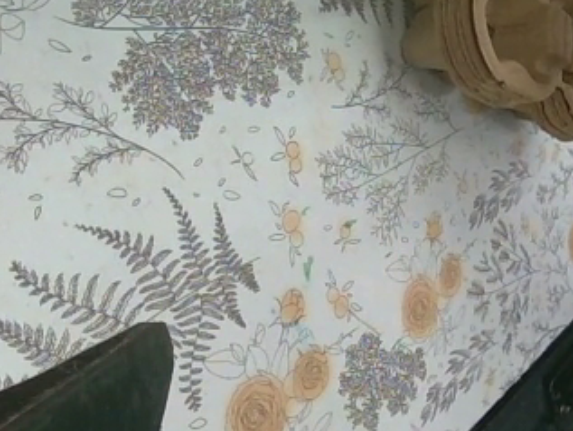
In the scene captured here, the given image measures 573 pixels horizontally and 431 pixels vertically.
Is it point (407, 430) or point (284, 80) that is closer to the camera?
point (284, 80)

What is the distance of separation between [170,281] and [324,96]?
0.453ft

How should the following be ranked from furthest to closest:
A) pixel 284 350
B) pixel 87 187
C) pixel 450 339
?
1. pixel 450 339
2. pixel 284 350
3. pixel 87 187

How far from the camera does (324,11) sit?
0.392 metres

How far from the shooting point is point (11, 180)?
0.889ft

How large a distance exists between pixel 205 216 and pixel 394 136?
0.155 meters

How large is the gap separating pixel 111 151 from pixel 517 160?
0.357 meters

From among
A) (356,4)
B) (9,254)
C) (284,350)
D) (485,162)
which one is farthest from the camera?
(485,162)

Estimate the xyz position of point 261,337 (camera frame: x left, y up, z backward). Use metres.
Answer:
(0.012, -0.061, -0.353)

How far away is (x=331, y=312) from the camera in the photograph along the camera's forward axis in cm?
38.9

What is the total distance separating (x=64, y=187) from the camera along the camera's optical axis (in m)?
0.285

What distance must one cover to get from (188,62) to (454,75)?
0.522ft

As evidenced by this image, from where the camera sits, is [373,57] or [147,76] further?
[373,57]

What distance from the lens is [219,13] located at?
341 millimetres

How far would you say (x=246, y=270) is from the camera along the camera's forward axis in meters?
0.348

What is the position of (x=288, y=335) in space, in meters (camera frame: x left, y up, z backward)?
(-0.002, -0.062, -0.365)

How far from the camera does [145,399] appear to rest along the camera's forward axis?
138mm

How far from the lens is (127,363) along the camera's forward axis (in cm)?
13.0

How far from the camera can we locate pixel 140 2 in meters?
0.311

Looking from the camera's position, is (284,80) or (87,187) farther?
(284,80)

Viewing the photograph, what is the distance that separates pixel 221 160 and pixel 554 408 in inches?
16.11

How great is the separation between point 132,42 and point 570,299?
0.473 m

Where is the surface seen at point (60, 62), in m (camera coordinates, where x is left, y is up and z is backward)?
(0.084, 0.057, -0.286)
